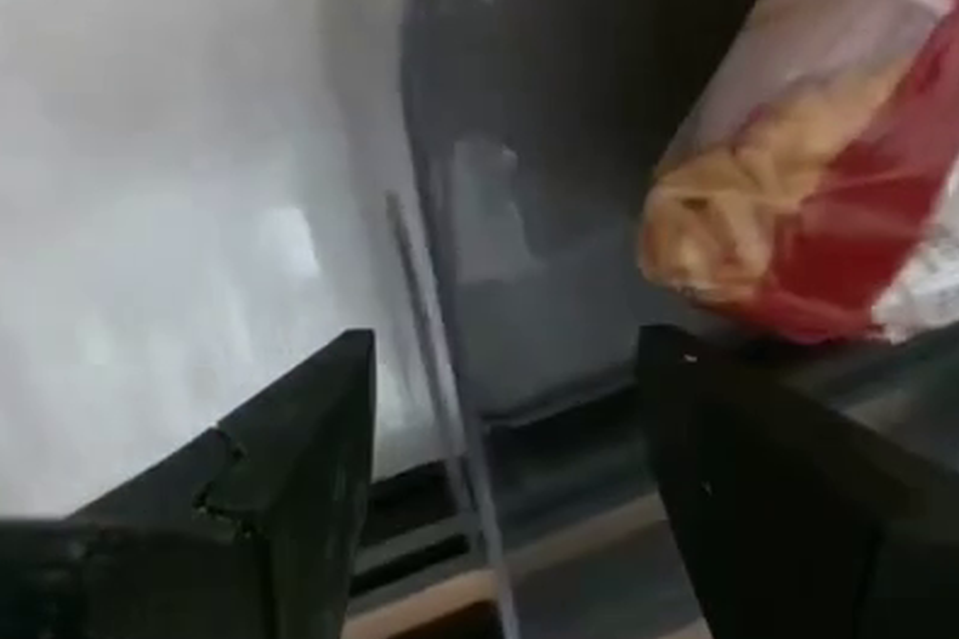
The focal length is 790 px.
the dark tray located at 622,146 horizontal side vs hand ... Right
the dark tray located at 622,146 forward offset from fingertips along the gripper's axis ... 7 cm
